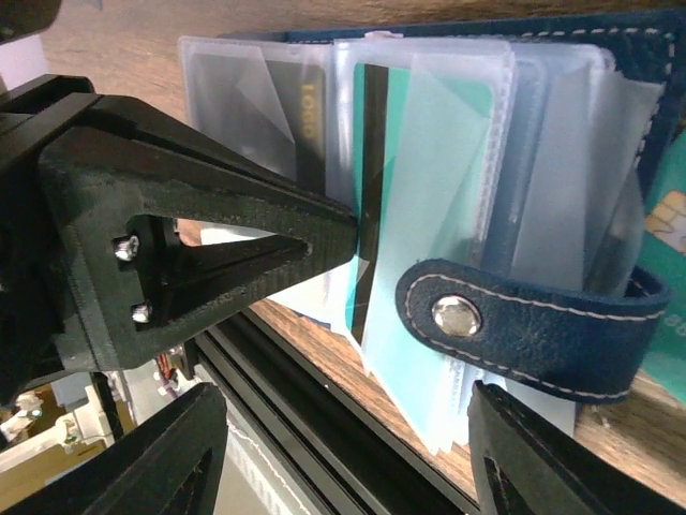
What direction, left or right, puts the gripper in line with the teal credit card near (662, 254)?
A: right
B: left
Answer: A
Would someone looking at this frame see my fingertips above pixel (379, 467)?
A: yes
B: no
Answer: A
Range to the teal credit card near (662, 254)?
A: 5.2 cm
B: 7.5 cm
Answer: B
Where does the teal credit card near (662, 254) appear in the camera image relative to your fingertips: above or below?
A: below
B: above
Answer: B
